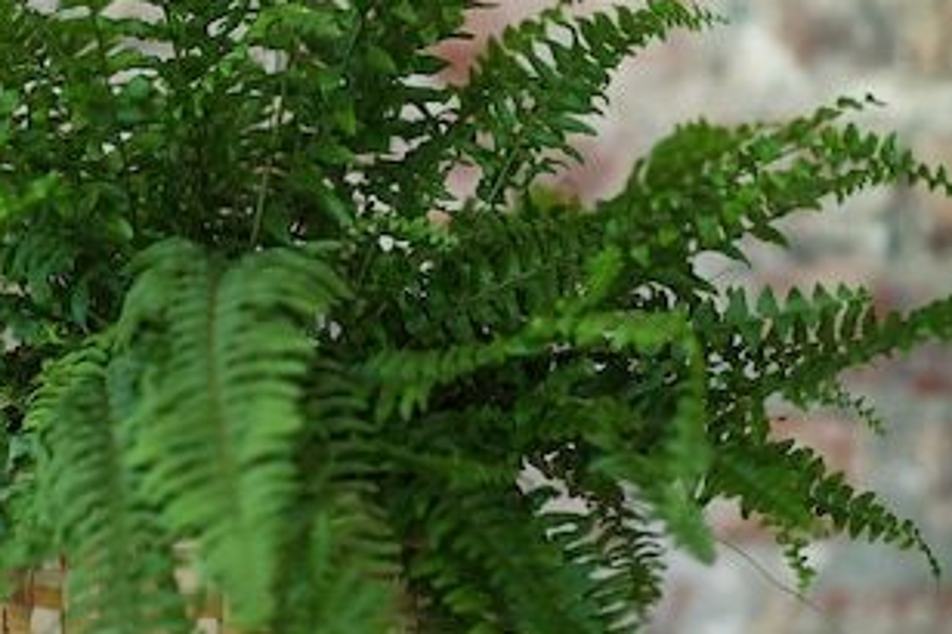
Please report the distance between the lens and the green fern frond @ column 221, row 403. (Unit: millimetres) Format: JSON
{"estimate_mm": 1105}
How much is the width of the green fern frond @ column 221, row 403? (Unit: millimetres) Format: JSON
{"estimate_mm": 54}
